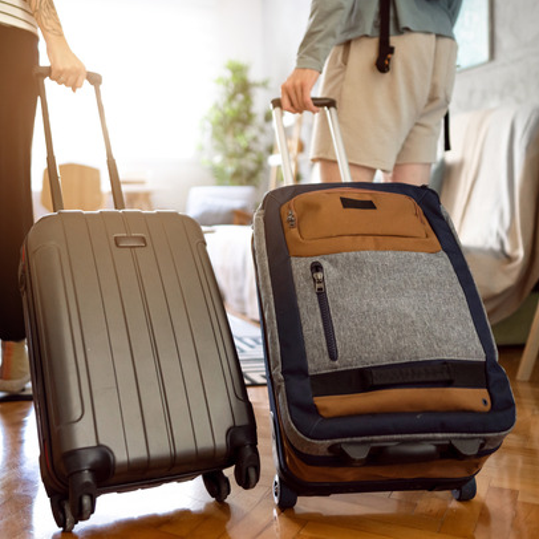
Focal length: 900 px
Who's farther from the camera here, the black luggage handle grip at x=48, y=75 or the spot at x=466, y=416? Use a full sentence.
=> From the camera's viewpoint, the farther of the black luggage handle grip at x=48, y=75 and the spot at x=466, y=416 is the black luggage handle grip at x=48, y=75.
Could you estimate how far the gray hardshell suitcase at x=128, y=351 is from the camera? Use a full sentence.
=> The gray hardshell suitcase at x=128, y=351 appears at a camera distance of 1.72 m.
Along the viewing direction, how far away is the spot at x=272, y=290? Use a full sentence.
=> The range from the camera to the spot at x=272, y=290 is 1.74 m.
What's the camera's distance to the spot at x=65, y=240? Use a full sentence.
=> The spot at x=65, y=240 is at a depth of 1.77 m.
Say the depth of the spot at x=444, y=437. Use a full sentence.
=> Along the camera's viewing axis, the spot at x=444, y=437 is 1.65 m out.
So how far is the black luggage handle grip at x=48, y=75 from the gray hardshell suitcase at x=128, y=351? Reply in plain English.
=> Straight-line distance, the black luggage handle grip at x=48, y=75 to the gray hardshell suitcase at x=128, y=351: 0.65 m.
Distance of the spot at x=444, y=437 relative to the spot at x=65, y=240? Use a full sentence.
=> The spot at x=65, y=240 and the spot at x=444, y=437 are 0.80 m apart.
